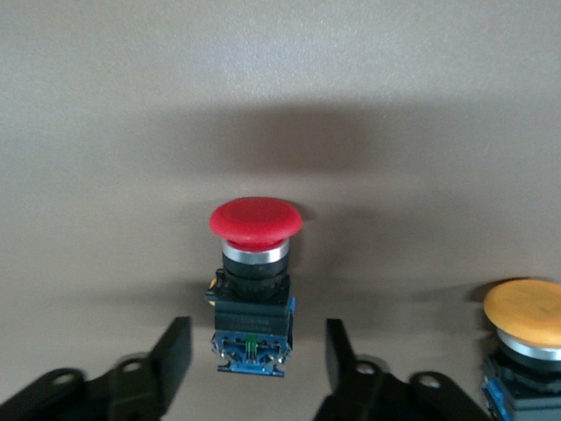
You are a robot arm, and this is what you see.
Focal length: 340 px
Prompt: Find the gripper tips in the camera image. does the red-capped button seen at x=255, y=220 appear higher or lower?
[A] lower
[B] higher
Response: B

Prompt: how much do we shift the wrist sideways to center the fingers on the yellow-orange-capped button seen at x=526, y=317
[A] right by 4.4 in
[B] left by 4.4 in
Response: A

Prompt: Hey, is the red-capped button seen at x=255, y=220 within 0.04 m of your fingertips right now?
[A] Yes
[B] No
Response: B

